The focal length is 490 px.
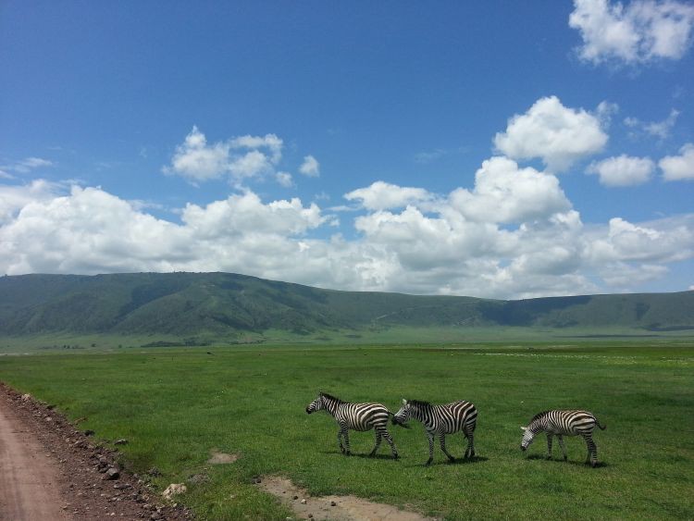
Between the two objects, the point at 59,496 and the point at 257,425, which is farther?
the point at 257,425

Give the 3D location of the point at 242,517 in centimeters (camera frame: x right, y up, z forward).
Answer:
(-316, -782, 1489)

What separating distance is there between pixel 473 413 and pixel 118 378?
49.0 metres

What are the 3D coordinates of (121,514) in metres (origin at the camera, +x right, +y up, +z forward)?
(-7.27, -8.18, 15.82)

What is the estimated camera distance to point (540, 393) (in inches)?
1656

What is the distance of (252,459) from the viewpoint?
20922 mm

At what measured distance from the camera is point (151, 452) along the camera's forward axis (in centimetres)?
2281

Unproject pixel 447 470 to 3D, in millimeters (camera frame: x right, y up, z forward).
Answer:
(3994, -8357, 19500)

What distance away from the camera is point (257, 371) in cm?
6862

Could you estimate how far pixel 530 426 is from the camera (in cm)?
2273

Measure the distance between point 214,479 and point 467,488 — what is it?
9307 millimetres

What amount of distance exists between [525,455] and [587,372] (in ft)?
150

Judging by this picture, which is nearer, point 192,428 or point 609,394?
point 192,428

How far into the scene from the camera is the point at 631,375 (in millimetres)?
57531

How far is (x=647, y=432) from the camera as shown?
2733 centimetres

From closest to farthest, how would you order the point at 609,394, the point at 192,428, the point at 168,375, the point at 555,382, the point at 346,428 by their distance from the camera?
1. the point at 346,428
2. the point at 192,428
3. the point at 609,394
4. the point at 555,382
5. the point at 168,375

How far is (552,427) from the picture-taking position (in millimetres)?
21844

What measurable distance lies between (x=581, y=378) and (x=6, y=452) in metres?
52.1

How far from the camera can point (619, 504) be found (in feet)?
51.4

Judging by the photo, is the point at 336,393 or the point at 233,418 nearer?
the point at 233,418

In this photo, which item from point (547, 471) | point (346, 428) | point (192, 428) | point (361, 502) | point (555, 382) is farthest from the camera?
point (555, 382)

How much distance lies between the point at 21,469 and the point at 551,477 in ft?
69.8

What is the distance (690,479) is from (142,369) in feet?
228
